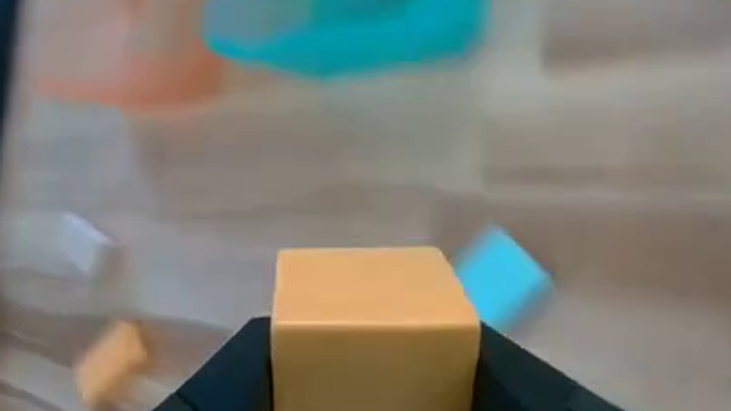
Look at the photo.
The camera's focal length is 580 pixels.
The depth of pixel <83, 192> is 45.6 centimeters.
